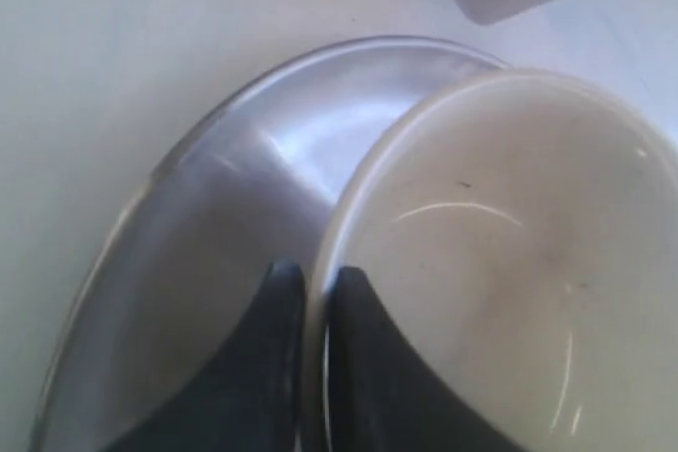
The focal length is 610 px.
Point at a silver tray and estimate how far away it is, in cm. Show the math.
Position in the image: (220, 251)
Opposite edges: (39, 408), (410, 37)
Size in pixels = sqrt((410 - 39)**2 + (408 - 37)**2) = 525 px
True size ~ 16.2 cm
Distance from the camera = focal length * true size / size in pixels = 610 * 16.2 / 525 = 18.8 cm
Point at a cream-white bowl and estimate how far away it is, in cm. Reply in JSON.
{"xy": [519, 274], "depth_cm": 17.9}
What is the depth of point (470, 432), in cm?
6.8
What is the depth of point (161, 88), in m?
0.187
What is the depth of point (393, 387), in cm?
7.7
